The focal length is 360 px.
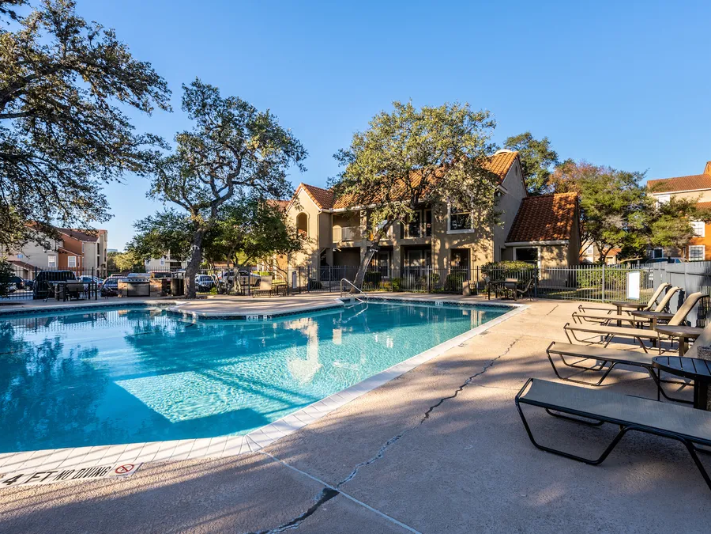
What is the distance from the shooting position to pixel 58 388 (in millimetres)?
6152

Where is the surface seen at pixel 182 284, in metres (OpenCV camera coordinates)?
(-9.93, 0.99, 21.19)

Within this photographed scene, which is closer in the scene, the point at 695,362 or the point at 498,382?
the point at 695,362

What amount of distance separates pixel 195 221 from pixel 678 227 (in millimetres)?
27815

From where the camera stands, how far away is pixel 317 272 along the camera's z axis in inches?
1015

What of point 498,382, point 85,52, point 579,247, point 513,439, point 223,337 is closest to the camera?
point 513,439

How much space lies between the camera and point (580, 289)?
17.5 metres

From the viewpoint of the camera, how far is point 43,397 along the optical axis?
5.71 m

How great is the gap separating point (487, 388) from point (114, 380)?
621 centimetres

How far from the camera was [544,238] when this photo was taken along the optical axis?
784 inches

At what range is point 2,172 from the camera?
606 inches

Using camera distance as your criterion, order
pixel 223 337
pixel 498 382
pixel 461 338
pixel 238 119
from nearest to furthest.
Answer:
pixel 498 382 < pixel 461 338 < pixel 223 337 < pixel 238 119

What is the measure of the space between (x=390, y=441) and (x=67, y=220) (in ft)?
67.6

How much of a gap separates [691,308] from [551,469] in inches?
200

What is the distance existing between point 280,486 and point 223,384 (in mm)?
4198

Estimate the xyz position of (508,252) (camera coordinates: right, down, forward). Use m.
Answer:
(9.10, -0.85, 21.44)

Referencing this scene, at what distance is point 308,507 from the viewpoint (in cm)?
224

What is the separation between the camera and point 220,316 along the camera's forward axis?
500 inches

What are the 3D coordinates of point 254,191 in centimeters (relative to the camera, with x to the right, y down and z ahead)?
(-554, -415, 2021)

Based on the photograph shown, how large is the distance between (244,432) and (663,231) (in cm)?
2617

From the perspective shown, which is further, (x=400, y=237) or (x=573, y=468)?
(x=400, y=237)

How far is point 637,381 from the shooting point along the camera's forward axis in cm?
456

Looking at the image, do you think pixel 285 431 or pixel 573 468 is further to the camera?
pixel 285 431
